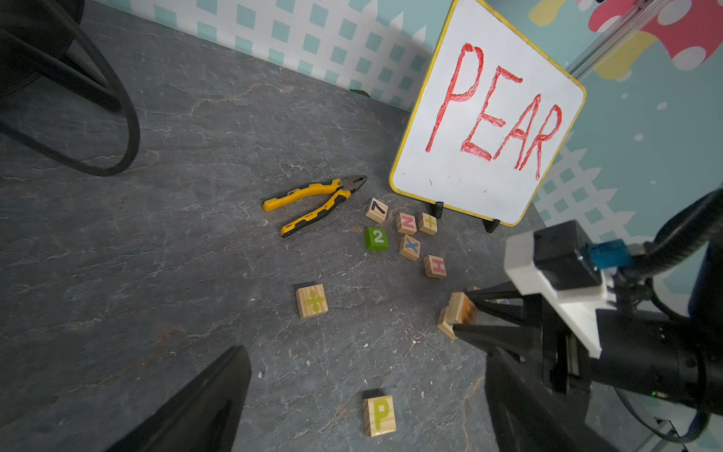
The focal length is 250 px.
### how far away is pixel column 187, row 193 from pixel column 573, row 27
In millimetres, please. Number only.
880

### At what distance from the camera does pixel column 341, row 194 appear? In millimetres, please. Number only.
377

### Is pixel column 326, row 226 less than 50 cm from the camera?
yes

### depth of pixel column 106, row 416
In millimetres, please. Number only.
187

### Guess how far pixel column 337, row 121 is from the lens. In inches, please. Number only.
19.2

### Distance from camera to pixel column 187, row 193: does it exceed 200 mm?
yes

